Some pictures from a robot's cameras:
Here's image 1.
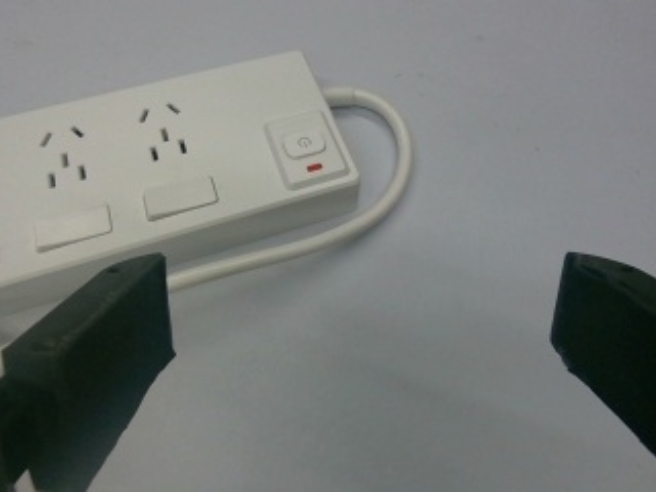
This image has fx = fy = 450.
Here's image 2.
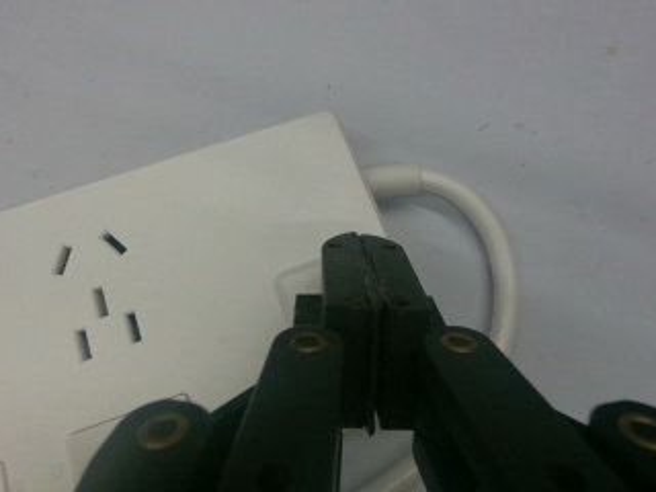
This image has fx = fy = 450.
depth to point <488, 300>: 14.1 centimetres
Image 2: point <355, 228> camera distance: 12.0 centimetres
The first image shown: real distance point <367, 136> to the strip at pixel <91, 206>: 13.6 centimetres
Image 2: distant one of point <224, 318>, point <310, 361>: point <224, 318>
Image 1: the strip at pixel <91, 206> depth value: 18.3 centimetres
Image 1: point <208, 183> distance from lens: 18.9 centimetres
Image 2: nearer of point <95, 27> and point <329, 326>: point <329, 326>
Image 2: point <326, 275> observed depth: 8.5 centimetres
